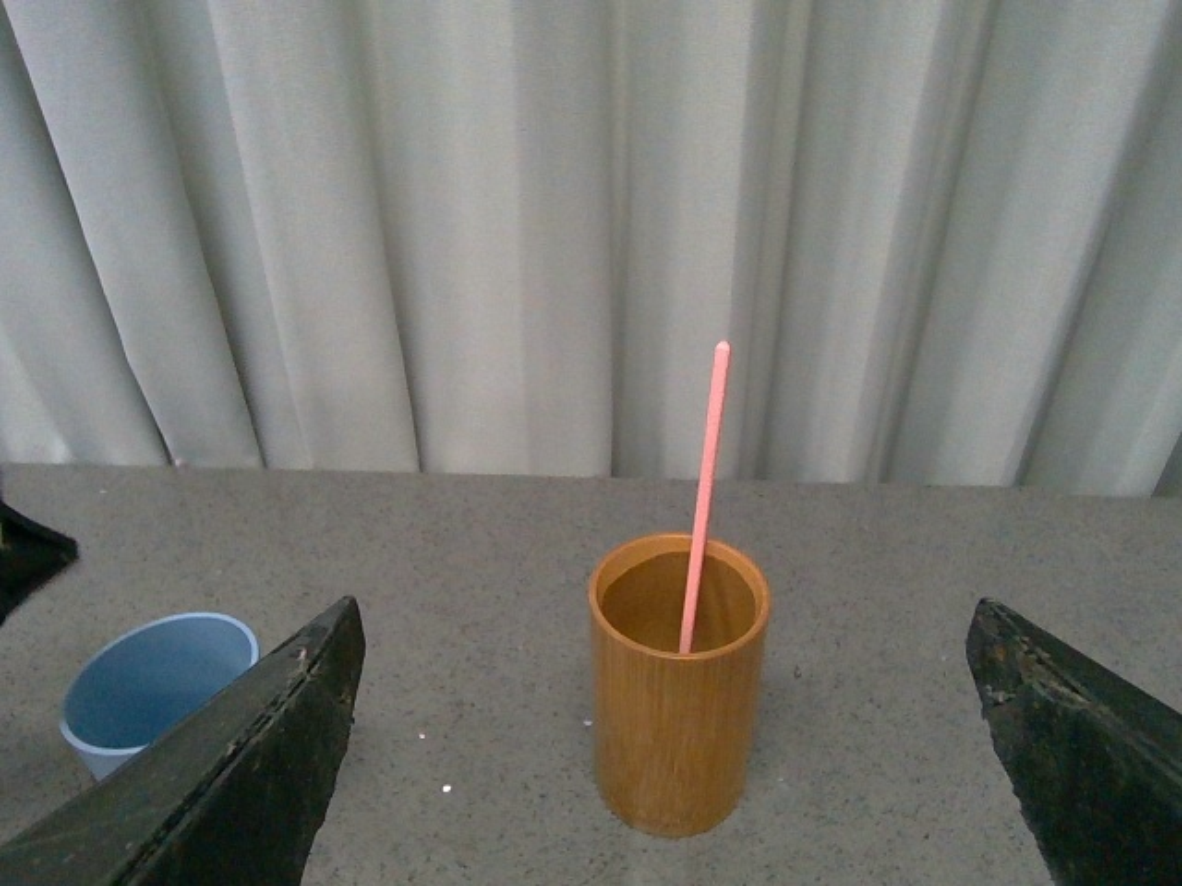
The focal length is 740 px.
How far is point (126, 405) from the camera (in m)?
0.625
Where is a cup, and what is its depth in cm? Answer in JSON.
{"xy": [150, 678], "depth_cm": 34.7}
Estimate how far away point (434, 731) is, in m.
0.419
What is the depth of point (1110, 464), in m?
0.631
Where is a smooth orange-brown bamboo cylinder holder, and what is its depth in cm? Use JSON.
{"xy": [675, 715], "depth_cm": 31.3}
